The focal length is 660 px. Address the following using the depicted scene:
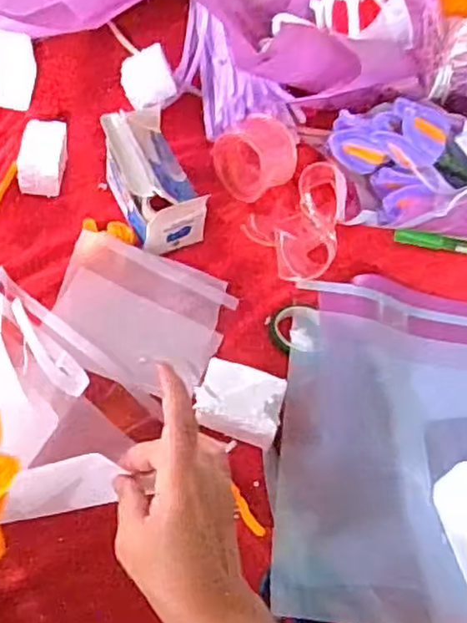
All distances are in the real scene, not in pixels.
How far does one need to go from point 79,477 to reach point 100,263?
22.0cm

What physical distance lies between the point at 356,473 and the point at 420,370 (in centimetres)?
12.4

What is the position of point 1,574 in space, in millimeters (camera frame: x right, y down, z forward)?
(-169, 193, 454)

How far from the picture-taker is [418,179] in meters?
0.632

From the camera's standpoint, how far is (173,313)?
1.932 feet

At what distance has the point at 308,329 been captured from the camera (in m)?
0.582

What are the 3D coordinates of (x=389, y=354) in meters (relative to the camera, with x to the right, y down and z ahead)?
(0.133, 0.039, 0.598)

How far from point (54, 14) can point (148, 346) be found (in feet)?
1.311

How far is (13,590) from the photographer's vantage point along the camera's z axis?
1.485 ft

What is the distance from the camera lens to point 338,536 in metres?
0.509

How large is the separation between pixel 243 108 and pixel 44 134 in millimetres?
201

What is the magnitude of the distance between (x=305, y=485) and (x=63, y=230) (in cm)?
32.1

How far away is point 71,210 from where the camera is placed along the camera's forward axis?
25.14 inches

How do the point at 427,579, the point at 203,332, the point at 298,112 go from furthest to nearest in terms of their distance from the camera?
the point at 298,112, the point at 203,332, the point at 427,579

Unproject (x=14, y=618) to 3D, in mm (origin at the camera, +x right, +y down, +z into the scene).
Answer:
(-157, 220, 445)

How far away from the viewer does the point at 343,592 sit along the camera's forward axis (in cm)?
48.6

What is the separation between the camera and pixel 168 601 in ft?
1.253

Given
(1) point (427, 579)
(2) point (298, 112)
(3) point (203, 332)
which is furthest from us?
(2) point (298, 112)

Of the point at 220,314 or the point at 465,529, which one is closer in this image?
the point at 465,529

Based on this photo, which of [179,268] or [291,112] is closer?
[179,268]

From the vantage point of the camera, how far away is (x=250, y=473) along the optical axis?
0.525 meters

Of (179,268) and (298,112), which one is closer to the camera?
(179,268)
